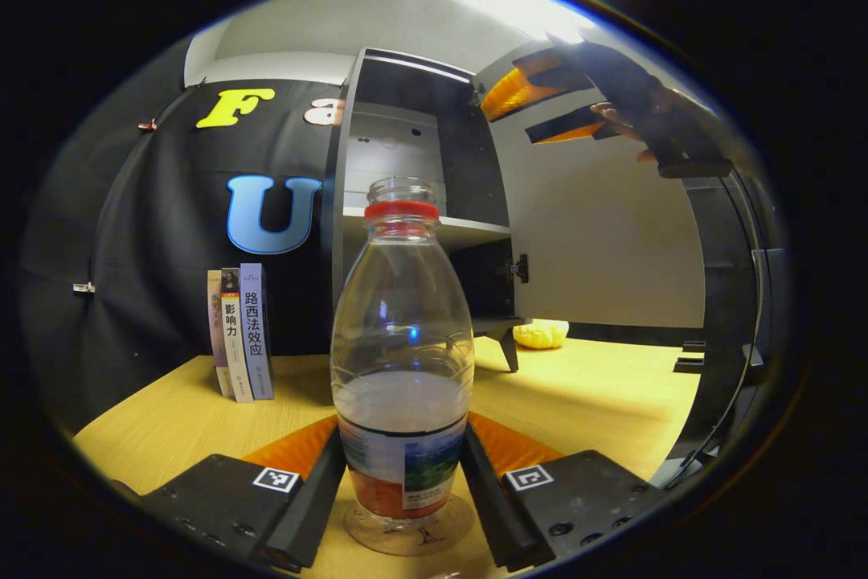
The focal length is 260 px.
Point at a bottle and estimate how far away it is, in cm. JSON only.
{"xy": [403, 328], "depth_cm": 9.2}
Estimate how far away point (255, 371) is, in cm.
35.7
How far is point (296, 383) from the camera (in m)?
0.469
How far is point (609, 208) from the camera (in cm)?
26.8
